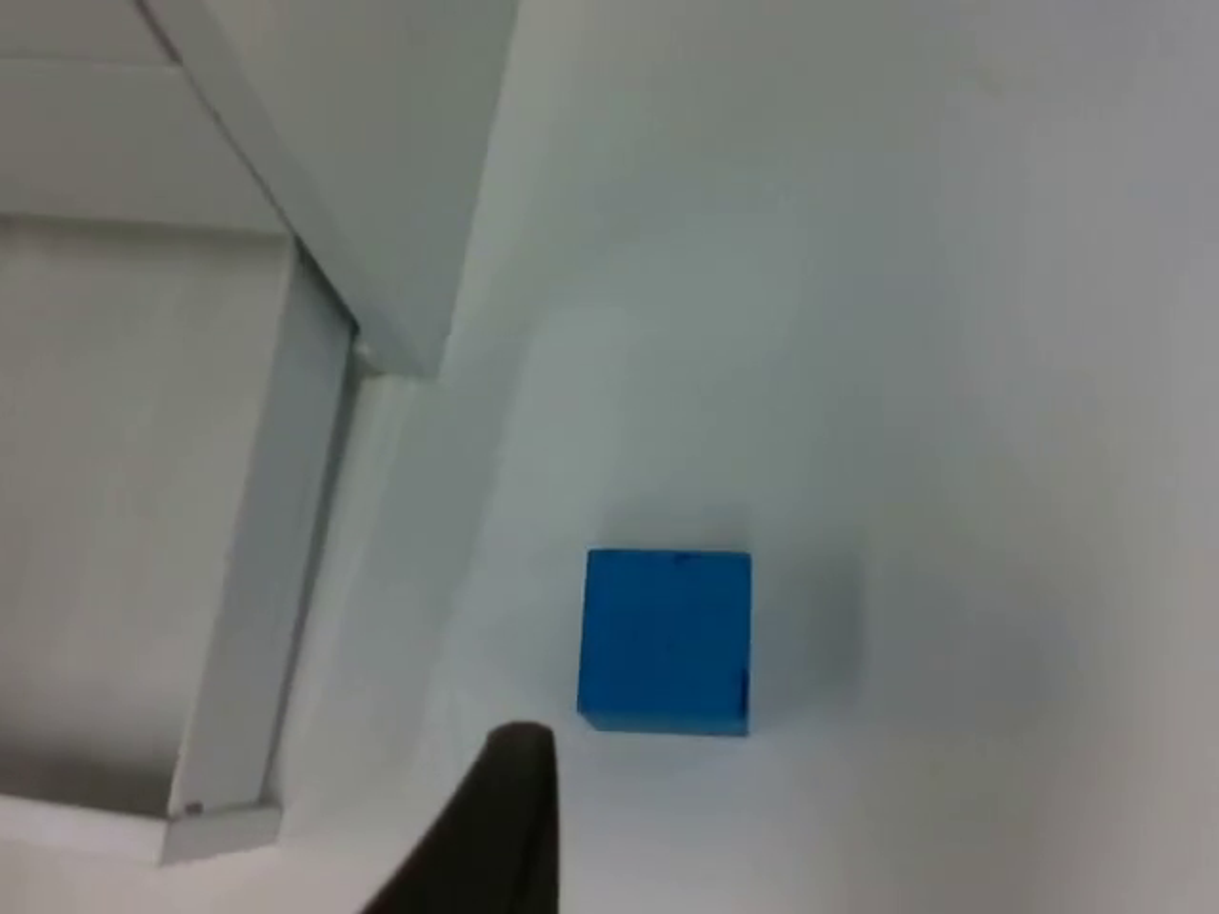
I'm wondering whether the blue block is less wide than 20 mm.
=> no
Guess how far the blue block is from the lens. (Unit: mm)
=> 342
